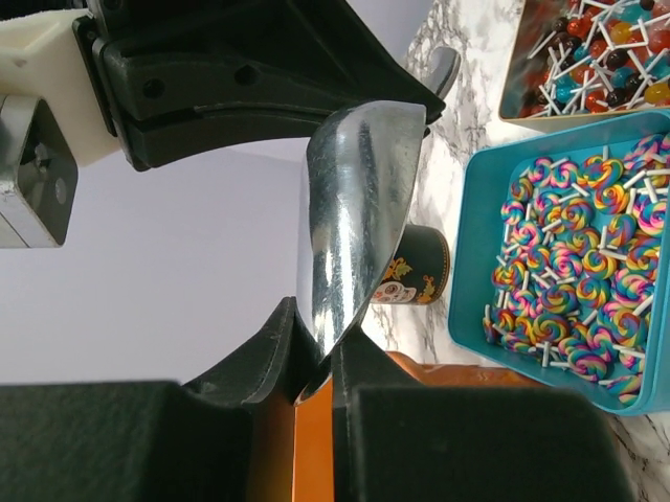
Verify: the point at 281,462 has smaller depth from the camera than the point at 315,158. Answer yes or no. Yes
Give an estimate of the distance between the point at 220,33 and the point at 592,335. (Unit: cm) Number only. 31.4
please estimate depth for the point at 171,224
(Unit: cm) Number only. 69.7
